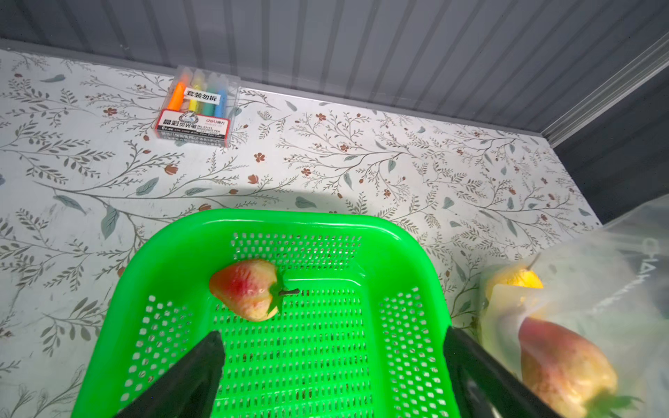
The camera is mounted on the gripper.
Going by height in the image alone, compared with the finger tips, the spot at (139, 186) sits higher.
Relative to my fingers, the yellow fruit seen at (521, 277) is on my right.
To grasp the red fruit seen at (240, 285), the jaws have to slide left.
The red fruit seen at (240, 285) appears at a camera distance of 21.5 centimeters.
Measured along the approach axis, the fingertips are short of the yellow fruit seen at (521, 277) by 11.9 centimeters.
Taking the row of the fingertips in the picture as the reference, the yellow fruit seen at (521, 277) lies above it.
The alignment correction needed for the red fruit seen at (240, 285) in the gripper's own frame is 8.4 centimeters to the left and 6.7 centimeters down.
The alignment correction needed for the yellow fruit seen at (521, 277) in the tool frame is 19.1 centimeters to the right and 7.7 centimeters down.
